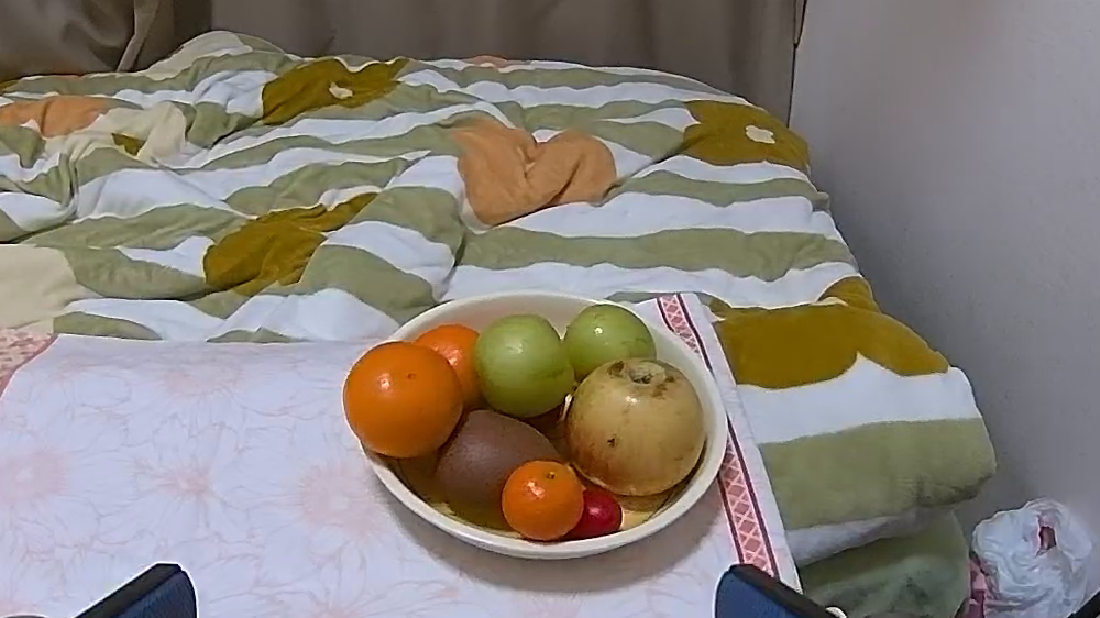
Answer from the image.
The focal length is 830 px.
> Is the width of the yellowish pear-like fruit @ (637, 426) larger than 50 mm? True or false?
True.
> Which way across the photo must the floral cloth @ (219, 495) be dragged so that it reaches the brown kiwi? Answer right or left.
Right.
> Quick one: in the image, is the floral cloth @ (219, 495) right of the small red fruit @ (601, 514) or left of it?
Left.
> To get to the yellowish pear-like fruit @ (637, 426), what vertical direction in the photo does the plastic bag @ (1027, 555) need to move in?
Up.
> Compared to the plastic bag @ (1027, 555), is the floral cloth @ (219, 495) more to the left or to the right in this photo?
Left.
